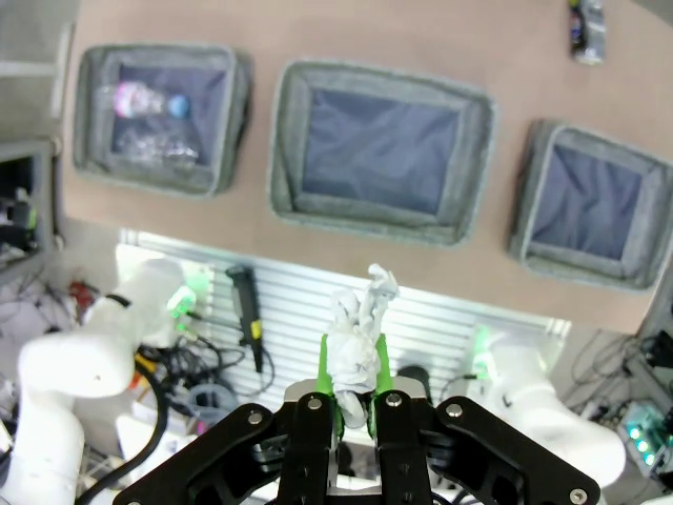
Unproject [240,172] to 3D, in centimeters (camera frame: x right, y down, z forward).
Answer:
(-14.8, -14.2, 58.4)

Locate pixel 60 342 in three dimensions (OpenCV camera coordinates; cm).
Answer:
(-42.3, 12.4, 48.1)

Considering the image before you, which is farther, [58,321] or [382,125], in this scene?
[58,321]

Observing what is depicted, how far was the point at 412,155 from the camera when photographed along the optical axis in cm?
54.2

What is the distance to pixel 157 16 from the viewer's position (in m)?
0.500

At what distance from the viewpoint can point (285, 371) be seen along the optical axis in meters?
0.881

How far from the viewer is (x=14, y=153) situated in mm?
1218

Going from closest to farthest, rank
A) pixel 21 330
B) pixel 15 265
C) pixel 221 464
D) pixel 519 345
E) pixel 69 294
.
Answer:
1. pixel 221 464
2. pixel 519 345
3. pixel 15 265
4. pixel 69 294
5. pixel 21 330

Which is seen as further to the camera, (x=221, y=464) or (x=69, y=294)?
(x=69, y=294)

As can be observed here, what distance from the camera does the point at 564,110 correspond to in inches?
19.33

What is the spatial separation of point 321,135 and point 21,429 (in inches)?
25.70

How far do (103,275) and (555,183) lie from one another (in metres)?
1.974

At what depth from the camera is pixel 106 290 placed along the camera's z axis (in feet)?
5.830

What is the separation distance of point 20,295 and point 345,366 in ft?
8.902

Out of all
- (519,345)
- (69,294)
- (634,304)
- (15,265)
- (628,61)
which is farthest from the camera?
(69,294)

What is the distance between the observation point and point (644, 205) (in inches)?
20.14

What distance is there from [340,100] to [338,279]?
370 millimetres

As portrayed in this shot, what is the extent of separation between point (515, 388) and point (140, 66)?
2.899ft

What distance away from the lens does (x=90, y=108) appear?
531mm

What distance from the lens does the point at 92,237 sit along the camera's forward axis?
168.3 cm

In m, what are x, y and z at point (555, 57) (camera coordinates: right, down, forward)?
(0.340, -0.315, 0.462)

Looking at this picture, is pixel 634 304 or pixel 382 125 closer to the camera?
pixel 382 125

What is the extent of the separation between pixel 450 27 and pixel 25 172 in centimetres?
185.8
